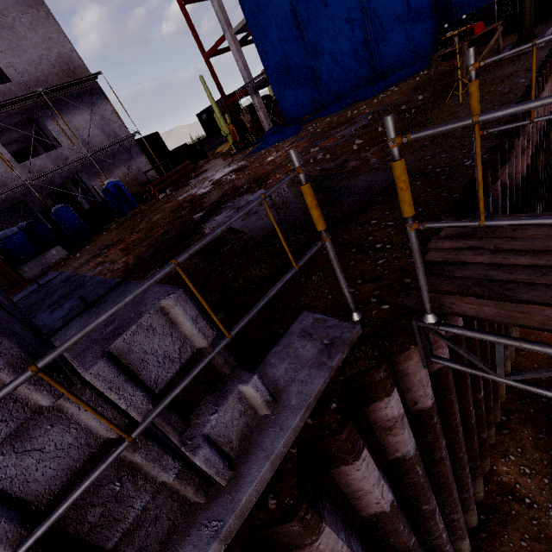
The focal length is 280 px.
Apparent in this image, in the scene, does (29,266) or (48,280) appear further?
(29,266)

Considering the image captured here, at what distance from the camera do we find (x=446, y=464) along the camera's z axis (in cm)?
335

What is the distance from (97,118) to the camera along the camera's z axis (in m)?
20.2

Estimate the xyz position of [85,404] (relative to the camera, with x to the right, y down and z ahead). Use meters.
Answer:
(-0.75, 0.50, 1.08)

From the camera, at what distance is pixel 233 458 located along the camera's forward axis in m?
1.78

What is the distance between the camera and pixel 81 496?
1210 millimetres

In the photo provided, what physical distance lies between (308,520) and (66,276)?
3.48 metres

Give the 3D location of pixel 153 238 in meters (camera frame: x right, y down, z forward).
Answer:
(-4.00, -1.23, 9.04)

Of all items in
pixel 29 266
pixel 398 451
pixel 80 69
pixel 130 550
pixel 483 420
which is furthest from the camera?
pixel 80 69

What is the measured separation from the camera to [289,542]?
1.54 meters

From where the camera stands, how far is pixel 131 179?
22047 mm

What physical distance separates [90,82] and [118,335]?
2601 cm

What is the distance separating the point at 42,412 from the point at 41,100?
24975 millimetres

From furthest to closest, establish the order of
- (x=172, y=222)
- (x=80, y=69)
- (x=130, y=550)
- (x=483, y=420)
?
1. (x=80, y=69)
2. (x=172, y=222)
3. (x=483, y=420)
4. (x=130, y=550)

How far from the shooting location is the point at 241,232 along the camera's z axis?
5734 mm

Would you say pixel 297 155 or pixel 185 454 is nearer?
pixel 297 155

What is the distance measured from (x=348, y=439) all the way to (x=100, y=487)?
133 centimetres

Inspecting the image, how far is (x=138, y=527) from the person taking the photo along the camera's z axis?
142 centimetres

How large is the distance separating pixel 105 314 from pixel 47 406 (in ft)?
1.71

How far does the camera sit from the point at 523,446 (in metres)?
5.70

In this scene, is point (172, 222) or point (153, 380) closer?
point (153, 380)

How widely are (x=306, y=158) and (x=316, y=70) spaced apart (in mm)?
13636

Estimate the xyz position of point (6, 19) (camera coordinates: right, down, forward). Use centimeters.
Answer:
(-1628, -1550, 1667)
